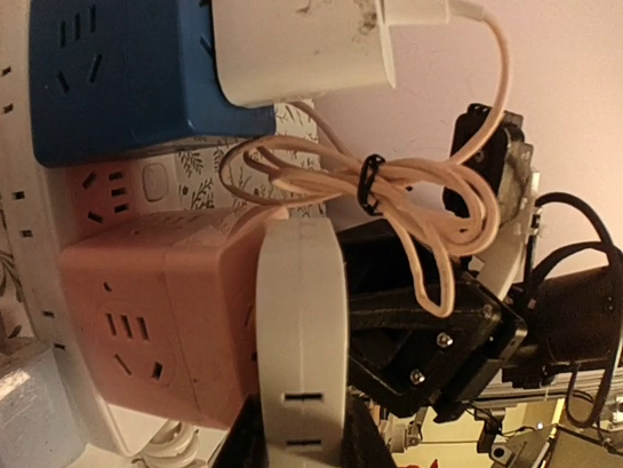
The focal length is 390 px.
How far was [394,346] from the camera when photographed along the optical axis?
166 mm

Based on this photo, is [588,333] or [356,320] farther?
[588,333]

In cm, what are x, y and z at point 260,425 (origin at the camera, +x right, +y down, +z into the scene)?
(-1.0, 3.9, 7.3)

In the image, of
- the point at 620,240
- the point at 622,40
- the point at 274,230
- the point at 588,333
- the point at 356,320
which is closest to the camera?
the point at 274,230

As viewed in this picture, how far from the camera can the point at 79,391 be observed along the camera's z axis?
117 mm

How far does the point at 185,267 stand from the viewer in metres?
0.09

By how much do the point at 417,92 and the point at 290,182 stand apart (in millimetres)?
488

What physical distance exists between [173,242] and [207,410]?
0.164 feet

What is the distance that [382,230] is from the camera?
0.19 m

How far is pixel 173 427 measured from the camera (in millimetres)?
161

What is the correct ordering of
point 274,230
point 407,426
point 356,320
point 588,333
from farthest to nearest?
point 407,426, point 588,333, point 356,320, point 274,230

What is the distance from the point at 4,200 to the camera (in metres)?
0.11

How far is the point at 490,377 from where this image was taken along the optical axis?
16.3 cm

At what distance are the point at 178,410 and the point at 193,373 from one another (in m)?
0.02

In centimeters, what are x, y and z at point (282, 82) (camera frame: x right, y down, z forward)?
(-0.7, -3.6, 8.8)

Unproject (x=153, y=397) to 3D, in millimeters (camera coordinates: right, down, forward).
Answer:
(-49, 51, 108)

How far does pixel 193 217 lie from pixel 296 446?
0.274ft

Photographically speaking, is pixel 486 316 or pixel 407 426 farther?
pixel 407 426

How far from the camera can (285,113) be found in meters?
0.41

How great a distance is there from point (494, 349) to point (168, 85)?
0.536 feet

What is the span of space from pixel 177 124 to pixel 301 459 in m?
0.07

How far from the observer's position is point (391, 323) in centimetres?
14.3

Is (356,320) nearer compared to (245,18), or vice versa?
(245,18)
